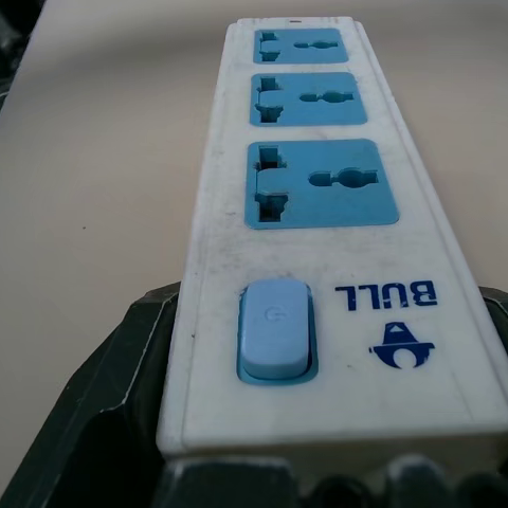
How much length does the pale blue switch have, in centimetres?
1.6 cm
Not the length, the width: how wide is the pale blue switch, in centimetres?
1.1 cm
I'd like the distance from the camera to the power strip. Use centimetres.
6.6 cm
